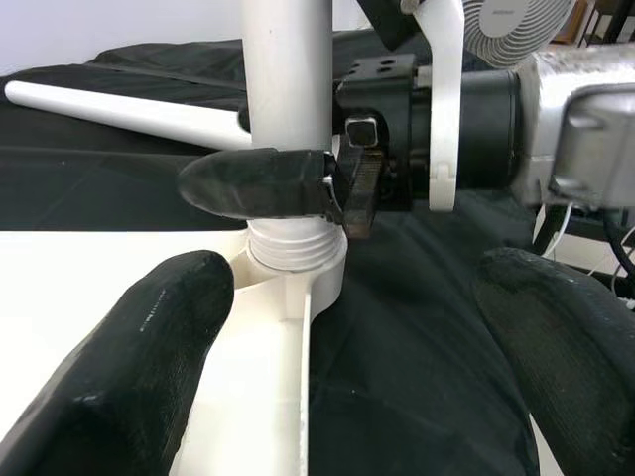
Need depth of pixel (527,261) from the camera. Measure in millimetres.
~83 mm

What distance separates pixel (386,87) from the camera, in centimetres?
~15.0 cm

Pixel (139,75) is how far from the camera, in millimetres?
~476 mm

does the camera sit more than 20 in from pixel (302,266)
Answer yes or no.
No

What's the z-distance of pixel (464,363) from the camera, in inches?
~7.6 in

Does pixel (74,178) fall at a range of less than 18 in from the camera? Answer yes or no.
Yes

